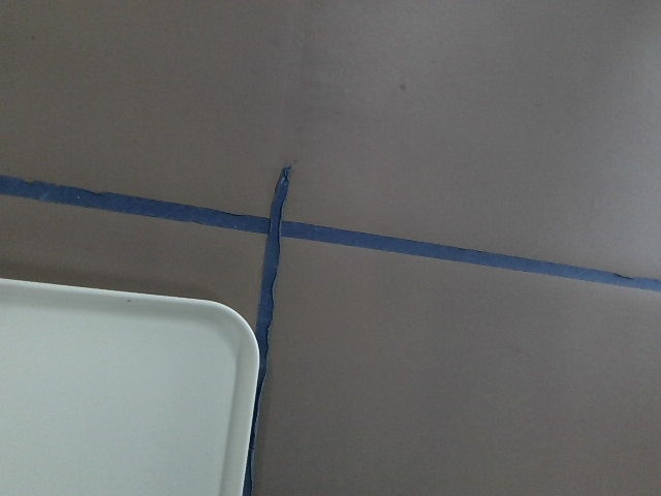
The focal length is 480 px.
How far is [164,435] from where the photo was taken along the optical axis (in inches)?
10.36

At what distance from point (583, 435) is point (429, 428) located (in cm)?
13.9

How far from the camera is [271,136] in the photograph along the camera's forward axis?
29.8 cm

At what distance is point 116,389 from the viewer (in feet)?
0.842

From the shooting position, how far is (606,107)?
0.402 meters

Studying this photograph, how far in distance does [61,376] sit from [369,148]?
8.86 inches

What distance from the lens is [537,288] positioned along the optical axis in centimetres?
36.4

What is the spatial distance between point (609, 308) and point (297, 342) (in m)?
0.264

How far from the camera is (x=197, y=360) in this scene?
10.70 inches

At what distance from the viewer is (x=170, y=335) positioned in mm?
268

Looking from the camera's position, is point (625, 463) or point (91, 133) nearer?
point (91, 133)

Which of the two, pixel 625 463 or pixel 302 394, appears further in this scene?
pixel 625 463

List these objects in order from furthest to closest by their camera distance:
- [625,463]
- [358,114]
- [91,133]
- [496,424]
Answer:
[625,463]
[496,424]
[358,114]
[91,133]

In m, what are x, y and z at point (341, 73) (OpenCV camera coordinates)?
(0.007, -0.117, 0.318)

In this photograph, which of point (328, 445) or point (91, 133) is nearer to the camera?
point (91, 133)

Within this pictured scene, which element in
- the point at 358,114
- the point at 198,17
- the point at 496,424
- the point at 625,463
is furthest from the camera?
the point at 625,463

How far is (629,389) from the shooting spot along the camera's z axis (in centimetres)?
39.1

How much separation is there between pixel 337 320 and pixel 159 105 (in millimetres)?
167

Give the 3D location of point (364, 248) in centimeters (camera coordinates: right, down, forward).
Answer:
(2.2, -0.1, 31.6)

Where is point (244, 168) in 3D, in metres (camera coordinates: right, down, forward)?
(-0.053, -0.050, 0.291)

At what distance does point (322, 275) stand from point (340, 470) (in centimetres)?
12.2

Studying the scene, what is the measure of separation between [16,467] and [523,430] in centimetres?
31.9

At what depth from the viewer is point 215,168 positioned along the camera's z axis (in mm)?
285
